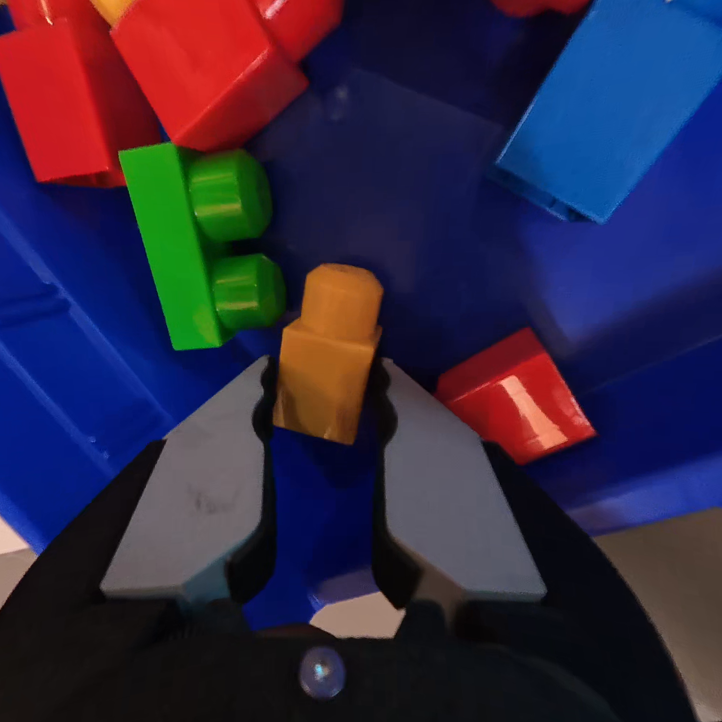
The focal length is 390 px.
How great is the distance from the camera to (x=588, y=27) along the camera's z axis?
0.312ft

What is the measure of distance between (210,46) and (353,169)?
0.053 m

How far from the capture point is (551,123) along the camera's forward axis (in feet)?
0.334

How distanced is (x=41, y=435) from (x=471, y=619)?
11.4cm

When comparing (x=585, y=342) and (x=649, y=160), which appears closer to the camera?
(x=649, y=160)

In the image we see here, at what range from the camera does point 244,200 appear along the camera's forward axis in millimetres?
127

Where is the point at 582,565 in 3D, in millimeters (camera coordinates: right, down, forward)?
(37, 35, 67)

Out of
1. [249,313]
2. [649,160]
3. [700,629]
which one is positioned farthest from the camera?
[700,629]

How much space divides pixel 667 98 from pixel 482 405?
0.082m

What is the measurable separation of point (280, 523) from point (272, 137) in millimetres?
143

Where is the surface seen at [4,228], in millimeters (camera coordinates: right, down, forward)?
(-111, -40, 116)

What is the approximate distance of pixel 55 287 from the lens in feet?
0.397

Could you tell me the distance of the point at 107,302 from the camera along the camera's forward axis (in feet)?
0.435

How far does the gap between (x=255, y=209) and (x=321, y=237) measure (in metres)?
0.028

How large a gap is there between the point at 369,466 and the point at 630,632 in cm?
12.9

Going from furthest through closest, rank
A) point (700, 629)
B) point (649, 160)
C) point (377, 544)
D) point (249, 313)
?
point (700, 629)
point (249, 313)
point (649, 160)
point (377, 544)

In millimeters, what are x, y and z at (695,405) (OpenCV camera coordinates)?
(94, 14, 121)

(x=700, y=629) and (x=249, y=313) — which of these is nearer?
(x=249, y=313)

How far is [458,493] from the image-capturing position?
80 millimetres

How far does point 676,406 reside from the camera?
0.408 feet

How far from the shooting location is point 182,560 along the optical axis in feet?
0.201

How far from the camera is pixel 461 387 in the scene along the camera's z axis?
134 mm
